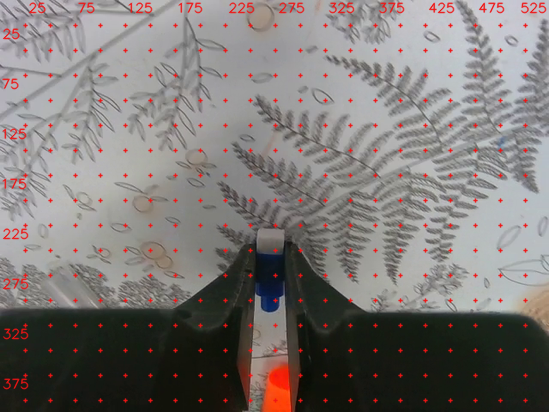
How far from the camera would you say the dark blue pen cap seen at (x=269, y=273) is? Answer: 14 cm
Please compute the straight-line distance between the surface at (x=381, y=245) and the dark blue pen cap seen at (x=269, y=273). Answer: 5 cm
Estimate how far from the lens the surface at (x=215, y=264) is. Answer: 16 cm
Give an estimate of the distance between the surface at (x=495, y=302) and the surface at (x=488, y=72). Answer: 11 cm
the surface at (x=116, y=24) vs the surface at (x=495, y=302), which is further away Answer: the surface at (x=495, y=302)
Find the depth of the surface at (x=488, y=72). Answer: 11 cm
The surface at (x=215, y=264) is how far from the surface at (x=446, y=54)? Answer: 12 cm
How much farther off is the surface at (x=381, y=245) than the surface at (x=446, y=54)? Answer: 4 cm
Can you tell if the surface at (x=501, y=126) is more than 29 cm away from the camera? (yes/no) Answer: no
